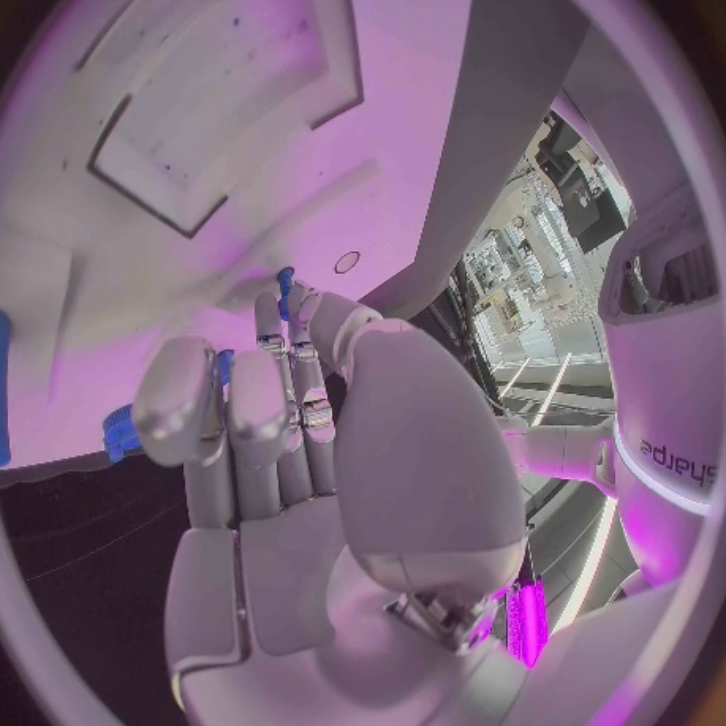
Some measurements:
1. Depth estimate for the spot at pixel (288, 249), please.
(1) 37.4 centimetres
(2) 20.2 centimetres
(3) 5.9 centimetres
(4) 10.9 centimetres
4
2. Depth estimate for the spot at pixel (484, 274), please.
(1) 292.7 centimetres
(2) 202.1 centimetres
1
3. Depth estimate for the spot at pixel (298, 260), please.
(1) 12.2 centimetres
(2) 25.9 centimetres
1
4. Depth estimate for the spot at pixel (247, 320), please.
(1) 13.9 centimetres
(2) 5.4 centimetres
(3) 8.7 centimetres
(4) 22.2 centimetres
1
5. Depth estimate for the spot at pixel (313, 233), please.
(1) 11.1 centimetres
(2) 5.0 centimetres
1
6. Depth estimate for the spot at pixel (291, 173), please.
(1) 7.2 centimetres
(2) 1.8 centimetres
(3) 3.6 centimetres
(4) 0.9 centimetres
1
